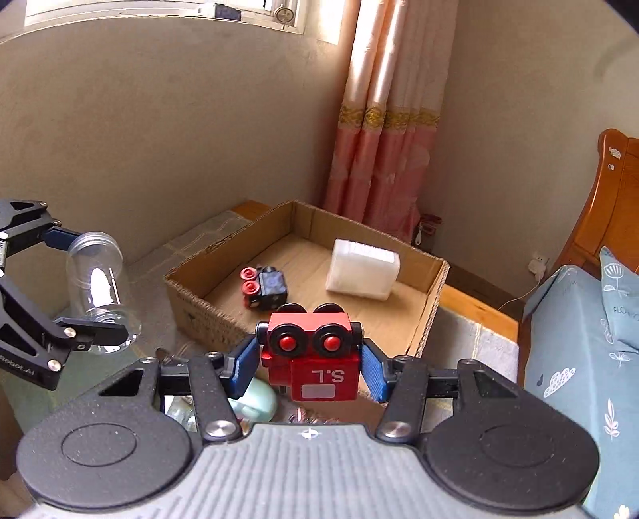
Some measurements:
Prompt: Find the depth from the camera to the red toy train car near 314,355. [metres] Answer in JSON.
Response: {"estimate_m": 0.124}

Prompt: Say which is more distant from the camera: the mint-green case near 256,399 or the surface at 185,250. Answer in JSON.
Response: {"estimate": "surface at 185,250"}

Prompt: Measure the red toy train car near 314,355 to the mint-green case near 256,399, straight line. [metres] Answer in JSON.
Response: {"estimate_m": 0.161}

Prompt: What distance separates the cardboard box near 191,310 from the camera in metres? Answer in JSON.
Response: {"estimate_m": 0.274}

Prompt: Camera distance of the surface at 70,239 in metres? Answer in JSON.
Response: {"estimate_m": 0.182}

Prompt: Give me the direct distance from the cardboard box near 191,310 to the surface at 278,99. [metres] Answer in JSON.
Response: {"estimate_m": 0.456}

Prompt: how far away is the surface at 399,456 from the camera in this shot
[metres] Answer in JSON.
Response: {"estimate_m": 0.047}

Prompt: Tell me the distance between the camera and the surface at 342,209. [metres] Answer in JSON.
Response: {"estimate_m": 0.800}

